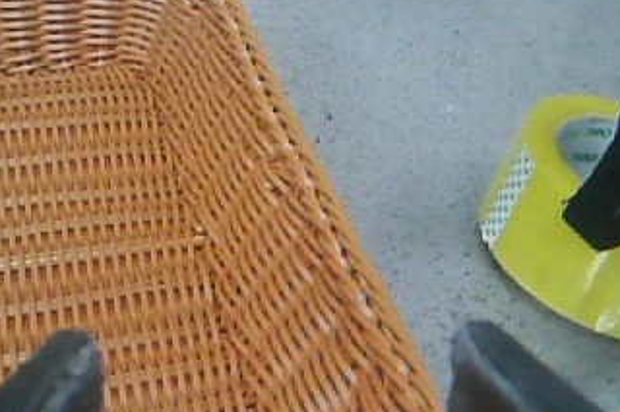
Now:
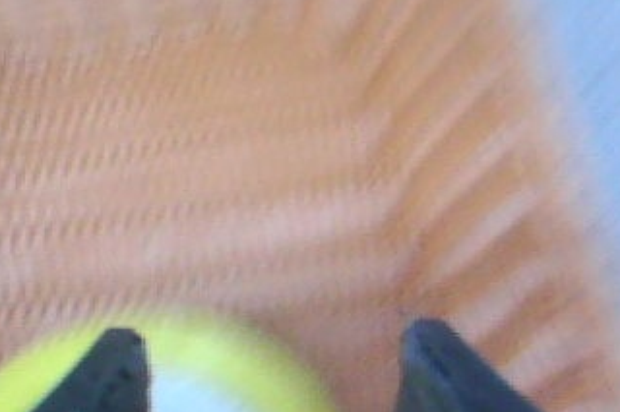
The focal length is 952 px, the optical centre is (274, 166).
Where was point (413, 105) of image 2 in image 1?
[187, 94]
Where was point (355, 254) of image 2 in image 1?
[145, 196]
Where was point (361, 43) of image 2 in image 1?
[155, 75]
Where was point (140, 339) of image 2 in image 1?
on the gripper
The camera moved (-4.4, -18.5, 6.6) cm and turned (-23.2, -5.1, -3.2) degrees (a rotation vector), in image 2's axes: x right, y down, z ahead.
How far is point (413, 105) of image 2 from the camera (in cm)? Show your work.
Same point in image 1: (187, 94)
Lens distortion: small
Corrected for the turn = (187, 94) rotated by (23.2, 5.1, 3.2) degrees = (284, -332)
Shift in y = -332 − 105 = -437 px
Pixels from centre = -332 − 166 = -498 px
Depth = (focal length × move down − pixels from centre × move ahead) / shift = (952 × (-18.5) − (-498) × 6.6) / (-437) = (-17612 − (-3286.8)) / (-437) = -14325.2 / (-437) = 32.8 cm
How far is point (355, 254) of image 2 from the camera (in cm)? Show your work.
Same point in image 1: (145, 196)
Lens distortion: small
Corrected for the turn = (145, 196) rotated by (23.2, 5.1, 3.2) degrees = (235, -211)
Shift in y = -211 − 254 = -465 px
Pixels from centre = -211 − 166 = -377 px
Depth = (focal length × move down − pixels from centre × move ahead) / shift = (952 × (-18.5) − (-377) × 6.6) / (-465) = (-17612 − (-2488.2)) / (-465) = -15123.8 / (-465) = 32.5 cm
